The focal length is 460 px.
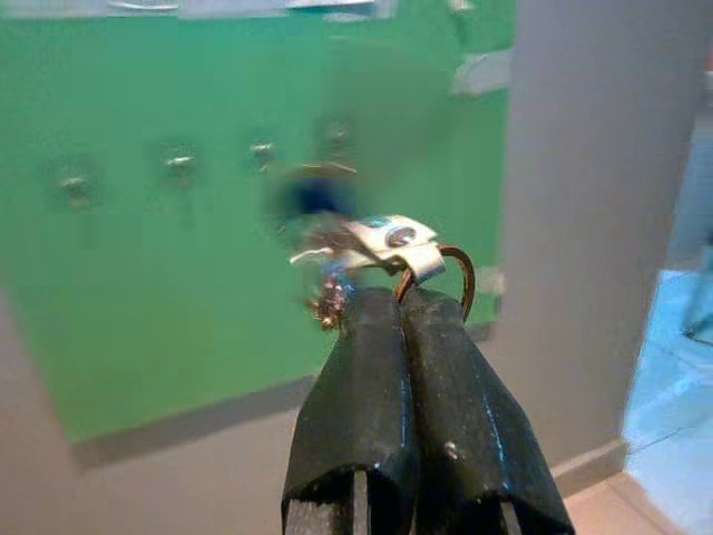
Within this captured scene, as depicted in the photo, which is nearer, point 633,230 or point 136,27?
point 136,27

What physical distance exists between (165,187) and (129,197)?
0.115 ft

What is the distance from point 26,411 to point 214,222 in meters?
0.30

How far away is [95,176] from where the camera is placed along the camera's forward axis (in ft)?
1.40

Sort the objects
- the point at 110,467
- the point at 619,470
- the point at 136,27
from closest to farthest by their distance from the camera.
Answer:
the point at 136,27
the point at 110,467
the point at 619,470

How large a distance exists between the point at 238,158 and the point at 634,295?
75.3cm

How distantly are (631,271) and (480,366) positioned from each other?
878 mm

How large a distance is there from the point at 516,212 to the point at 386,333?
0.62 meters

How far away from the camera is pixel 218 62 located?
0.43 m

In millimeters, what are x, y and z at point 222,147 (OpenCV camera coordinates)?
(-139, -123, 457)

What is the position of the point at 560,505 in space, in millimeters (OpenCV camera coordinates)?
(27, 32, 61)

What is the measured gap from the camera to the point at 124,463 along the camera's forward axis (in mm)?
575

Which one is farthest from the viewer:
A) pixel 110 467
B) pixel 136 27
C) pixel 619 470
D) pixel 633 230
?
pixel 619 470

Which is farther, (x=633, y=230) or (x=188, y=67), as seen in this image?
(x=633, y=230)

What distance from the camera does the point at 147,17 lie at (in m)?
0.40

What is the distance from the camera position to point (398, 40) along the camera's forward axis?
1.576ft

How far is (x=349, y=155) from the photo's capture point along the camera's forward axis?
0.51 metres

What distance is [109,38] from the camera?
1.289 ft

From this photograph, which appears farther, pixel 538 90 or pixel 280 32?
pixel 538 90

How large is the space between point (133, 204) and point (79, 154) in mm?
63

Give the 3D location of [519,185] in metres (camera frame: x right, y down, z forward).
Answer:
(0.222, -0.116, 0.625)

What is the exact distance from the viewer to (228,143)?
45.7 centimetres

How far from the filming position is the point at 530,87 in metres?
0.57
